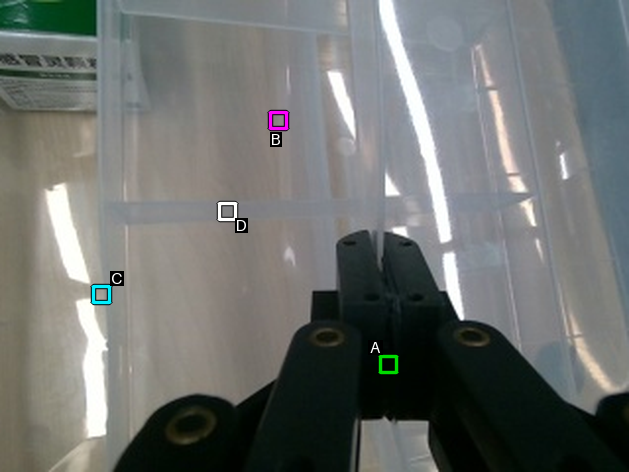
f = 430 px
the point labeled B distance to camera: 30.4 centimeters
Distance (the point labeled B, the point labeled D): 7.4 centimeters
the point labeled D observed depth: 28.8 centimeters
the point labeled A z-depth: 8.0 centimeters
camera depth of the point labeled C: 26.2 centimeters
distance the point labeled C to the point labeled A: 23.0 centimeters
